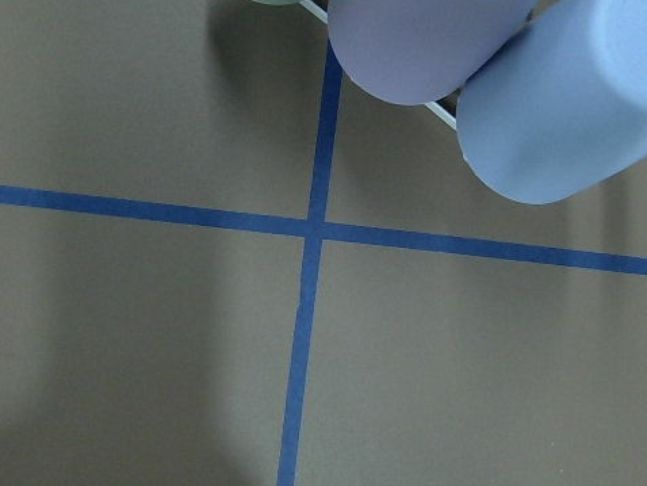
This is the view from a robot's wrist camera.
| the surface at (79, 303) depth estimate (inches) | 14.3 |
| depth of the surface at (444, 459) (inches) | 14.5 |
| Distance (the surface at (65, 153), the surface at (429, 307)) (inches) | 8.8 |
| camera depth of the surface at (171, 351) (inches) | 14.4 |
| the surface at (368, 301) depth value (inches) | 14.3 |
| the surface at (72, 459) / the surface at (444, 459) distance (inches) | 8.5 |
